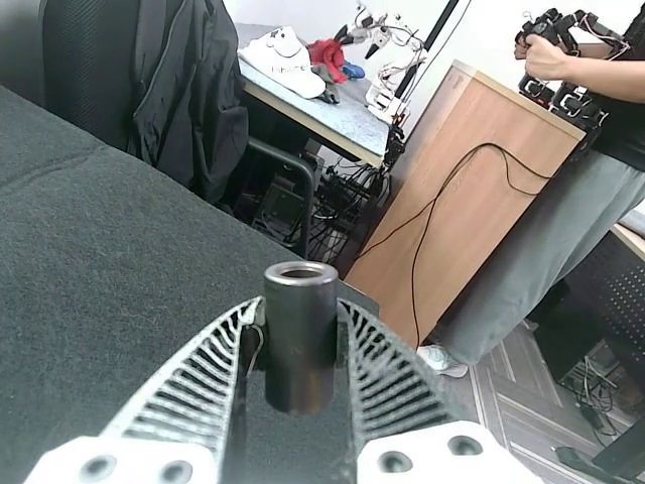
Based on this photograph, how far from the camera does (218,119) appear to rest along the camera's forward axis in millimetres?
911

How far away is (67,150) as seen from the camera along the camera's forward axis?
37.9 cm

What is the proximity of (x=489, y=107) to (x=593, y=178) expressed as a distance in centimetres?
35.8

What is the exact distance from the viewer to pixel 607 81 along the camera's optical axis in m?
1.031

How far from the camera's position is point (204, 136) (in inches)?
35.77

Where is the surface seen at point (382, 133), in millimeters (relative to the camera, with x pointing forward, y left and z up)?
(1369, -146, 327)

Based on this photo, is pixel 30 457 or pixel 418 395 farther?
pixel 30 457

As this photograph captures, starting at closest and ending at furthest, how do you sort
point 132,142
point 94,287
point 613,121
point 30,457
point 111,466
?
point 111,466 < point 30,457 < point 94,287 < point 132,142 < point 613,121

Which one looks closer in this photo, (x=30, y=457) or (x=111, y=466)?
(x=111, y=466)

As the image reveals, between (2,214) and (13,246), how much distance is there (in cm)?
3.2

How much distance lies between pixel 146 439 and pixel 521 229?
153.6 centimetres

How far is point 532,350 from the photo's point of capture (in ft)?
7.420

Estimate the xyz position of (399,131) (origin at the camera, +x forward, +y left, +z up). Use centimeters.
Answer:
(189.3, -27.3, 46.1)

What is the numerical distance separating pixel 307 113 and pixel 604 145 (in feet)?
2.768

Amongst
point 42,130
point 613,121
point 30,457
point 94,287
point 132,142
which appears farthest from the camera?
point 613,121

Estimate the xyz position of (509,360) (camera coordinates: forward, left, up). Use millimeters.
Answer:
(2061, -793, -534)

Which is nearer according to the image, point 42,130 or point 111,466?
point 111,466

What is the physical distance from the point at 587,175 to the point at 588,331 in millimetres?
1114

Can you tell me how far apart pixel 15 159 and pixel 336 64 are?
4.140ft

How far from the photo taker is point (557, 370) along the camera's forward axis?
2.190m

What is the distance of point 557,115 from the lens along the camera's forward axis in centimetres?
137.0

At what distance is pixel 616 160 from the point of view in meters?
1.257

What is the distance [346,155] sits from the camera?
1180 millimetres
